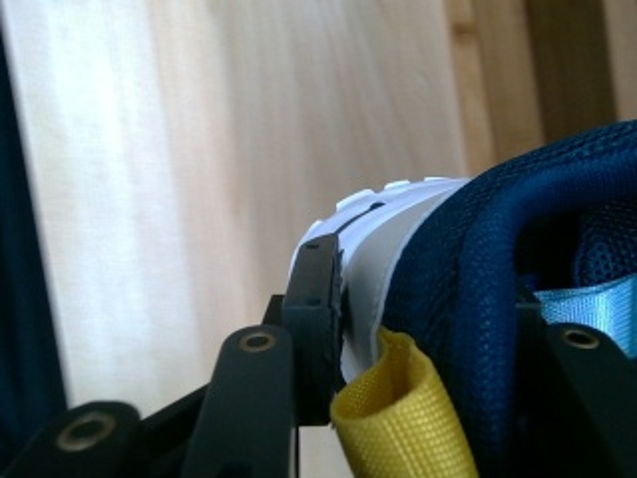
Depth of pixel <522, 50> from the viewer?
~35.6 cm
What is the depth value of pixel <265, 236>?
~31.9 cm
What distance is pixel <46, 257> from the camera at?
~29.3 cm
Work out how far pixel <84, 323> is from the camera's viewpoint.
~29.8 cm
